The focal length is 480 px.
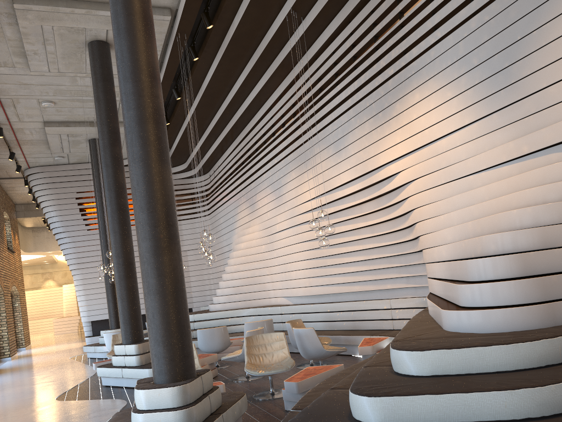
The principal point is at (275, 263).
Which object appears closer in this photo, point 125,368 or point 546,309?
point 546,309

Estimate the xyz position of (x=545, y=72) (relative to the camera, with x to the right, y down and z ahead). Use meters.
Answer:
(2.43, -1.71, 4.35)

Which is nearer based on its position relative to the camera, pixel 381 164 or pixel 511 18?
pixel 511 18

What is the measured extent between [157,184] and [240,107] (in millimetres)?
7638

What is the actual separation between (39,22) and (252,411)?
6.89 metres

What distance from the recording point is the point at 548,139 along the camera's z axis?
4.31 m

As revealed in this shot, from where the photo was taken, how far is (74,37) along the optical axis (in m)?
8.24

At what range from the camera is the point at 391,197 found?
698 centimetres

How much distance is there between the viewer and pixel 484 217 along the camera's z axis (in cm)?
443

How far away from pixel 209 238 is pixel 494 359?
19.5ft

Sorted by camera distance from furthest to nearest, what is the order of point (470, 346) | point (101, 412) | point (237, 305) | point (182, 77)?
point (237, 305), point (182, 77), point (101, 412), point (470, 346)

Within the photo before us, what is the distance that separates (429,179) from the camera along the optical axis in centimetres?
592

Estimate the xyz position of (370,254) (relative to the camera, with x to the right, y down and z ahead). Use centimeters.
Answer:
(161, -15, 819)

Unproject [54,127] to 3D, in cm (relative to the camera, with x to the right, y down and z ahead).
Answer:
(-557, -343, 1221)

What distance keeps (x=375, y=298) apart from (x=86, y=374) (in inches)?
246

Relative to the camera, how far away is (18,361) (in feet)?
49.2

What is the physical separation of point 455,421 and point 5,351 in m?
16.2

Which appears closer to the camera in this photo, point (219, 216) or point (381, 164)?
point (381, 164)

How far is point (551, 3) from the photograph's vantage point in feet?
13.8

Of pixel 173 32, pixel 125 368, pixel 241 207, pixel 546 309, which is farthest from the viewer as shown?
pixel 241 207

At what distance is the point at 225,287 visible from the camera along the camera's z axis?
39.9ft

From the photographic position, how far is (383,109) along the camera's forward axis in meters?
6.67

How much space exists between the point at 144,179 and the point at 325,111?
478 cm
